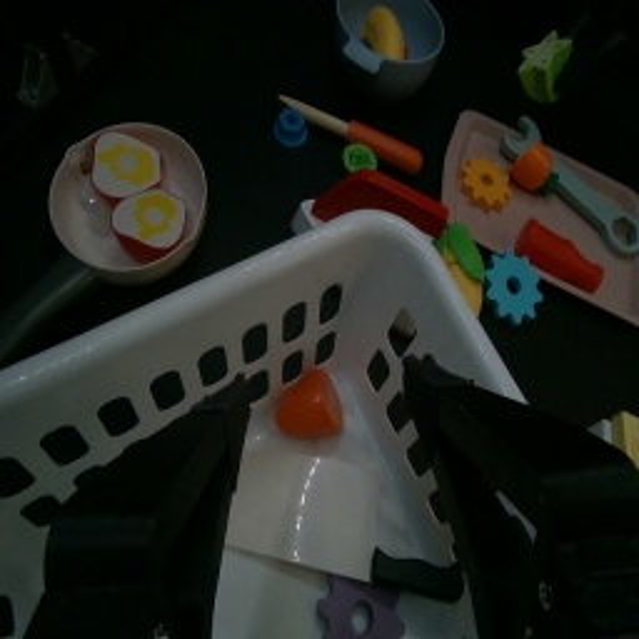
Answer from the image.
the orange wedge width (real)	4.3 cm.
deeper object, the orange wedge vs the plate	The plate.
